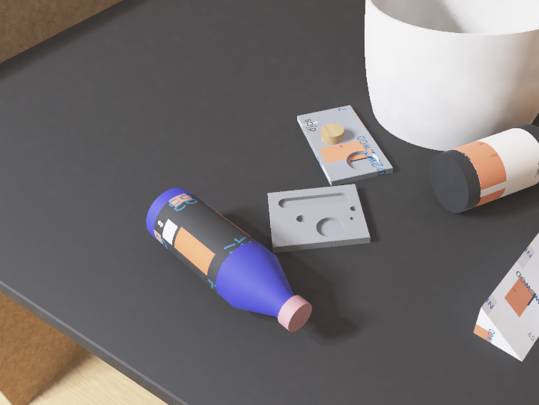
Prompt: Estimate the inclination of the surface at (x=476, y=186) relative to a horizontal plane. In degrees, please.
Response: 64°

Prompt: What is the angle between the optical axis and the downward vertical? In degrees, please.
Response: 48°

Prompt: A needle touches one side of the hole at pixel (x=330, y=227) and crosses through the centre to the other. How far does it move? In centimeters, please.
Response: 3.1 cm

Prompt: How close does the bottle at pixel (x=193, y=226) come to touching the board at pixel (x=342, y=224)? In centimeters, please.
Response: 2.8 cm

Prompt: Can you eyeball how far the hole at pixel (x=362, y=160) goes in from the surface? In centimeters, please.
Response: 0.6 cm

